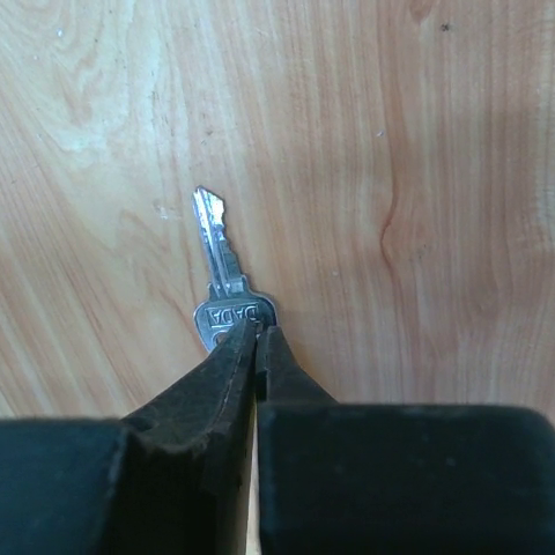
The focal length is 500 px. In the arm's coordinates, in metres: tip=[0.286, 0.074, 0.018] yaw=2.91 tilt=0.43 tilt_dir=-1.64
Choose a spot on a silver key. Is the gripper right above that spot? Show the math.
Silver key: pixel (232, 303)
Going straight down, the gripper lands at: (260, 322)
Error right in the picture ≈ -0.008 m
Error up in the picture ≈ 0.007 m
Picture right, in the arm's axes = (cos(yaw), sin(yaw)) = (cos(2.91), sin(2.91)) = (-0.973, 0.230)
Picture up, in the arm's axes = (-sin(yaw), cos(yaw)) = (-0.230, -0.973)
Move = error right * picture right + error up * picture up = -0.008 * (-0.973, 0.230) + 0.007 * (-0.230, -0.973) = (0.006, -0.009) m
Goal = tip + move = (0.286, 0.074) + (0.006, -0.009) = (0.292, 0.065) m
Length of the move = sqrt(0.006^2 + (-0.009)^2) = 0.011 m
Lined up (within 0.02 m)? 0.011 < 0.02, so yes
